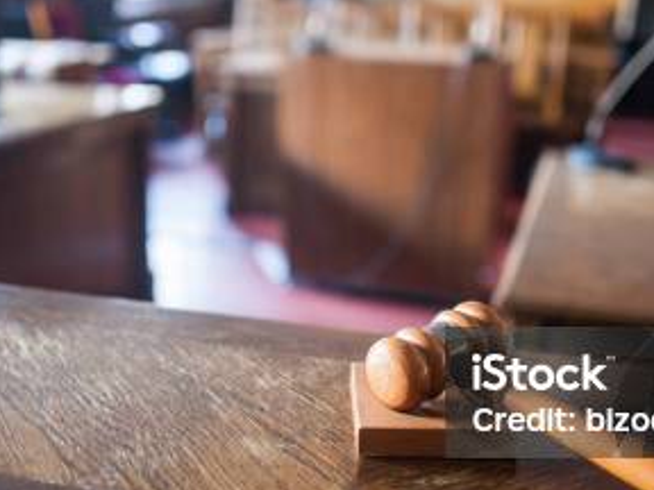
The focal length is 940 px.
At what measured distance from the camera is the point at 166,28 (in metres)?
8.51

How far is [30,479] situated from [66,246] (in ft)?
7.73

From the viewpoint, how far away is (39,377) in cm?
106

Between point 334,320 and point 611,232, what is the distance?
1.77 metres

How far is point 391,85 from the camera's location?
3.91 metres

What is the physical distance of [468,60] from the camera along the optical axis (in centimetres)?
385

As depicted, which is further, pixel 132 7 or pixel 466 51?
pixel 132 7

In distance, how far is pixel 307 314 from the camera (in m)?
3.90

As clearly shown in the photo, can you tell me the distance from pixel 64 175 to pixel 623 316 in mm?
1993

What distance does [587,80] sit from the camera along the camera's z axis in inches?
288

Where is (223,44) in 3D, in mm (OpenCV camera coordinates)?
(-747, -1450, 6789)

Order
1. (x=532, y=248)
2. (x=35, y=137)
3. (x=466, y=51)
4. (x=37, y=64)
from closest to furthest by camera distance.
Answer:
(x=532, y=248) < (x=35, y=137) < (x=466, y=51) < (x=37, y=64)

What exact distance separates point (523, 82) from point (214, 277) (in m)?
3.52

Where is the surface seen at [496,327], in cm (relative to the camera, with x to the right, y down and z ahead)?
(17, 8, 94)

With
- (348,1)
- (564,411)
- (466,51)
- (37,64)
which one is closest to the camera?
(564,411)

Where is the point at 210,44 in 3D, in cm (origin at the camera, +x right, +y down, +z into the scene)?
(-85, -145, 681)

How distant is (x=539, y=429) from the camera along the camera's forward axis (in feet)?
2.93

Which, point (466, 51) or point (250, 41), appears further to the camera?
point (250, 41)

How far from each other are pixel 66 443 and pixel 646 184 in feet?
7.43

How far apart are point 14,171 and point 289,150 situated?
1.57 metres

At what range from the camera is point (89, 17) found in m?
7.42

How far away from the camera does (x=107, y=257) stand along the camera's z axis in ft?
11.3

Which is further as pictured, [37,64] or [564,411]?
[37,64]
